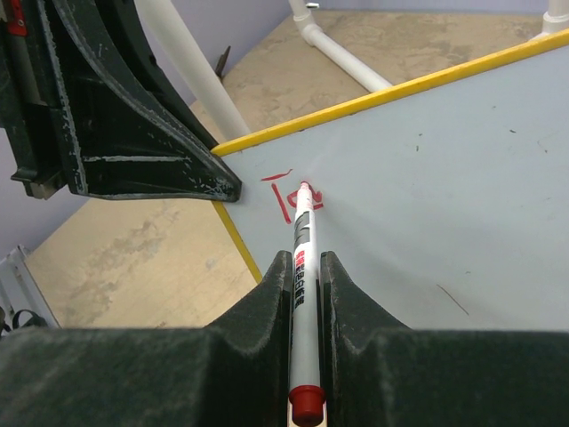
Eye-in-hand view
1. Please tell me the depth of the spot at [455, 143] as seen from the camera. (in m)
0.186 meters.
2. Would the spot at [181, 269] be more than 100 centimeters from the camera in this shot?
No.
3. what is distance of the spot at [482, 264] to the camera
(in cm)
Its depth is about 21.4 centimeters.
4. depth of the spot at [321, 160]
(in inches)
Depth: 8.1 inches.
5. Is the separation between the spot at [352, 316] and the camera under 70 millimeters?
No.
